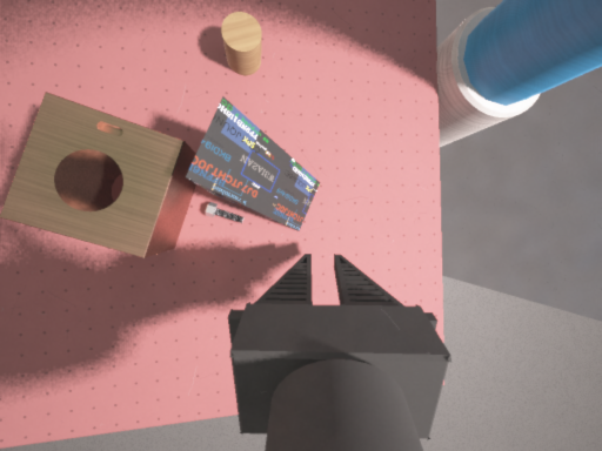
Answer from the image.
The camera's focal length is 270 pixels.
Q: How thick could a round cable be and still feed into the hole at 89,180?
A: 3.2 centimeters
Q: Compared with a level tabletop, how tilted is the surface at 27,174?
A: 0 deg
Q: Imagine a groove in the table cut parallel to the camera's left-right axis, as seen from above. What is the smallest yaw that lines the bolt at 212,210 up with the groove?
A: 19 deg
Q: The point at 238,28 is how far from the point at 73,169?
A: 13.2 centimeters
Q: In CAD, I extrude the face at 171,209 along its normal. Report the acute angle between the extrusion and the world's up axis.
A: 90 deg
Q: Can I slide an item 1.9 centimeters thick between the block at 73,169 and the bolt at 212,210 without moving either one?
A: no
